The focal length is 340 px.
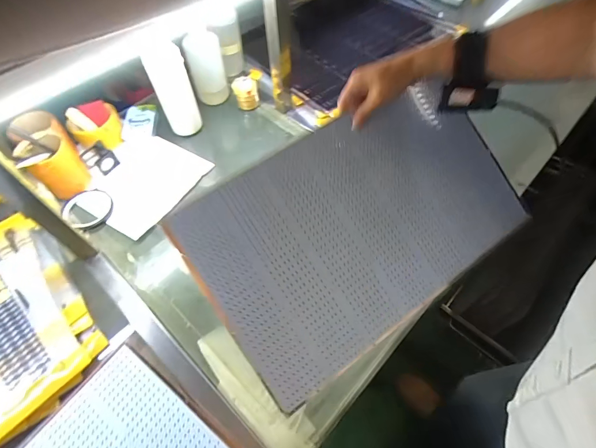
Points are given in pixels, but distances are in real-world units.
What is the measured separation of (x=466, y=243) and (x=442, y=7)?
0.912 metres

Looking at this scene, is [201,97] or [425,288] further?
[201,97]

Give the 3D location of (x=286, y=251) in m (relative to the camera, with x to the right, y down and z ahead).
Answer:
(-0.016, 0.038, 0.473)

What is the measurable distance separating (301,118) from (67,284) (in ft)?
1.849

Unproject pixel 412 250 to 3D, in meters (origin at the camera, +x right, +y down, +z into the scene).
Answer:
(0.176, 0.041, 0.523)

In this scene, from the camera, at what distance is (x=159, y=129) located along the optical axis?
0.772 m

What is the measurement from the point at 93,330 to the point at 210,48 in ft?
2.028

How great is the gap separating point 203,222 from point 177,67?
0.359 metres

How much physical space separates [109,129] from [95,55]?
137 millimetres

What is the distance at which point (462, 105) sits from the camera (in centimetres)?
44.1

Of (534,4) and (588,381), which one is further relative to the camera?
(534,4)

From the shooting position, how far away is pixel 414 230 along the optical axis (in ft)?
1.731

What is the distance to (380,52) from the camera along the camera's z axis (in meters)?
0.950

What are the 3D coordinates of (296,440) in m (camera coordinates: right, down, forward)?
(-0.002, 0.287, 0.452)

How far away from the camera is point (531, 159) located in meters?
0.668

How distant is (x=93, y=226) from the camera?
62.7 centimetres

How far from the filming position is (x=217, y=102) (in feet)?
2.649

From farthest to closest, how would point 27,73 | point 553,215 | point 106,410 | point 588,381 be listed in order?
1. point 553,215
2. point 27,73
3. point 106,410
4. point 588,381

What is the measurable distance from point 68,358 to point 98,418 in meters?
0.098

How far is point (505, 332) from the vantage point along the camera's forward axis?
1012 mm

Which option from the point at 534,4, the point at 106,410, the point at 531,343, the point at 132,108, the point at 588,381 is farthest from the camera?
the point at 534,4

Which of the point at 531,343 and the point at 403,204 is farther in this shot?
the point at 531,343

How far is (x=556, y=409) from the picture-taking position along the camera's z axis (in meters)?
0.255
